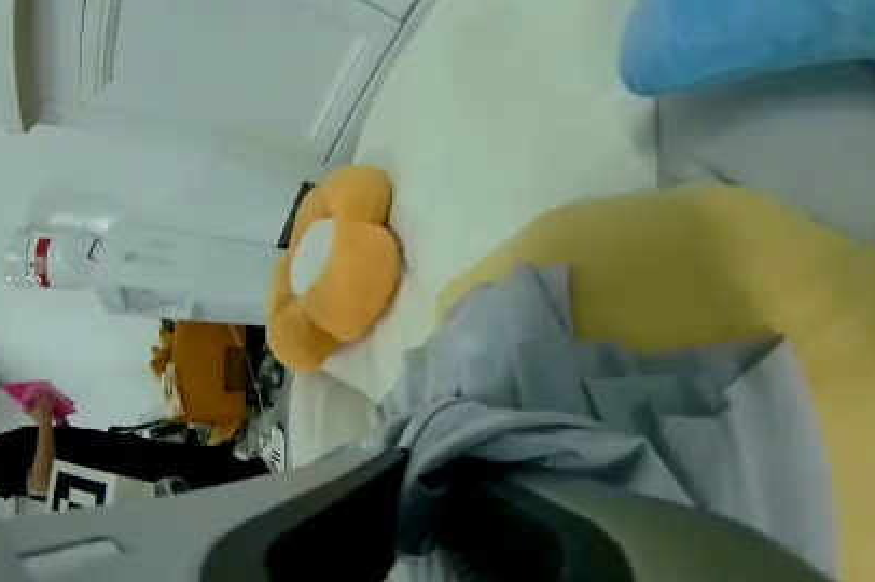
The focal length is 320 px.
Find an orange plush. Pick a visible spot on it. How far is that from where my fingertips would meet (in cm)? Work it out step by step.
Where the fingertips would meet: pixel (395, 445), depth ≈ 10.7 cm
Orange plush: pixel (335, 285), depth ≈ 36.3 cm
Forward = object depth - fingertip depth = 36.3 - 10.7 = 25.6 cm
Right of the fingertips ≈ -8.5 cm
Down from the fingertips ≈ -6.1 cm
Total distance = sqrt(forward^2 + right^2 + down^2) = sqrt(25.6^2 + (-8.5)^2 + (-6.1)^2) = 27.7 cm
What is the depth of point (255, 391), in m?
1.568
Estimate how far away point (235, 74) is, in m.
0.402
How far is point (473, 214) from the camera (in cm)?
27.8
